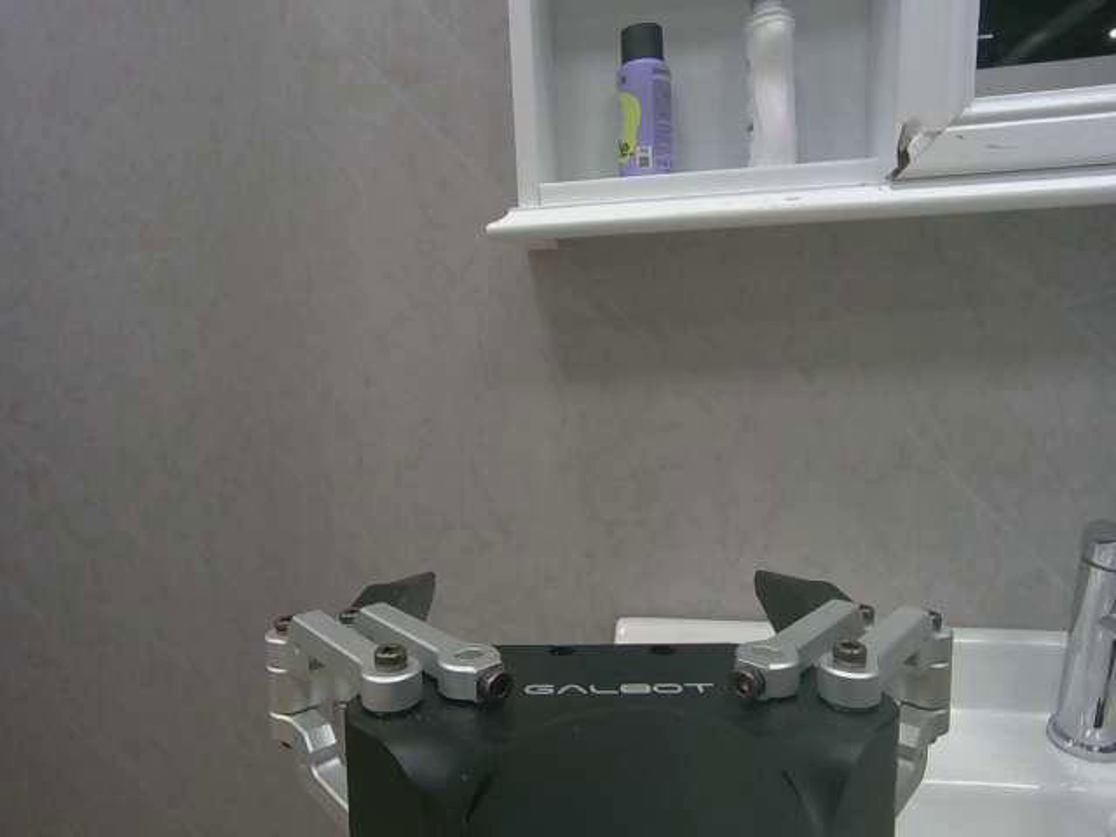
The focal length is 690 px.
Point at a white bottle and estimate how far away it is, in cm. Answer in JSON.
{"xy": [769, 30], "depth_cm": 52.4}
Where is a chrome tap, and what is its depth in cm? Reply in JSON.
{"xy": [1083, 724], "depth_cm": 56.2}
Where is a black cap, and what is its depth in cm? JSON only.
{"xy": [640, 42], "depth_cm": 54.2}
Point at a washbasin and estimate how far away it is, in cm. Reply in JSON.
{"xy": [998, 780], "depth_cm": 54.3}
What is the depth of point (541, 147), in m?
0.55
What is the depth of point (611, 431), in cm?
66.8
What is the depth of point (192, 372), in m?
0.75
